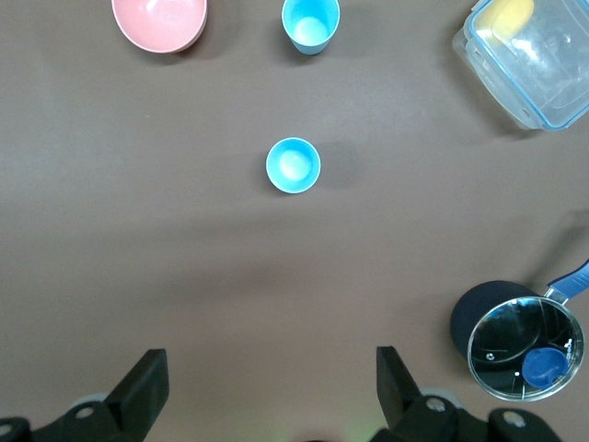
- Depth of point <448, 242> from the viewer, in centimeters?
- 58.9 centimeters
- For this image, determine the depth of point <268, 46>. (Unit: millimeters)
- 547 millimeters
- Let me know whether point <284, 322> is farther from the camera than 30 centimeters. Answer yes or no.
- yes
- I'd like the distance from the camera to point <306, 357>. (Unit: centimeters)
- 63.9 centimeters
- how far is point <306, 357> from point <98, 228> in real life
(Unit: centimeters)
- 42.8 centimeters
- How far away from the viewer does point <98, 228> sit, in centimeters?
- 61.2 centimeters
